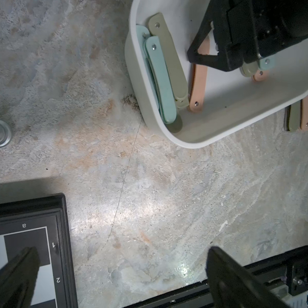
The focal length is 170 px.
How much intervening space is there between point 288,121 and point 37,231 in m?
0.42

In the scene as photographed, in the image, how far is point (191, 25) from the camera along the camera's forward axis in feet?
0.82

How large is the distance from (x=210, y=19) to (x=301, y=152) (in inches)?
11.88

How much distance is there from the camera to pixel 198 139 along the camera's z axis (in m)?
0.21

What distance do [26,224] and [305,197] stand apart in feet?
1.58

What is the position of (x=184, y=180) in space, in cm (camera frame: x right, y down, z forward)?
(4.3, 3.8, 27.6)

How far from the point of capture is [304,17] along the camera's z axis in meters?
0.17

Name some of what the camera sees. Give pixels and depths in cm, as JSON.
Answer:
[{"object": "peach fruit knife", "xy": [198, 87], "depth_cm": 25.2}, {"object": "storage box", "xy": [223, 132], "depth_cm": 21.1}]

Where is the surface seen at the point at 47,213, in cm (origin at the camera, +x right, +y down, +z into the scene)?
(-10.9, 5.8, 15.9)

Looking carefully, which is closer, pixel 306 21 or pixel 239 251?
pixel 306 21

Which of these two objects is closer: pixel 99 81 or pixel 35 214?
pixel 35 214

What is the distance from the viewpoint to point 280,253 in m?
0.39

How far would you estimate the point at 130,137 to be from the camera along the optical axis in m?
0.23

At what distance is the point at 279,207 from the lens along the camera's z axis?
1.208 feet

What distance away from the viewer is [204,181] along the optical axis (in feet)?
0.95

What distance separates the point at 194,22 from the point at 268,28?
11.0 cm

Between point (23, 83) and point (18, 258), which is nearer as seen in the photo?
point (18, 258)

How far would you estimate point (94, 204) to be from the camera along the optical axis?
8.61 inches
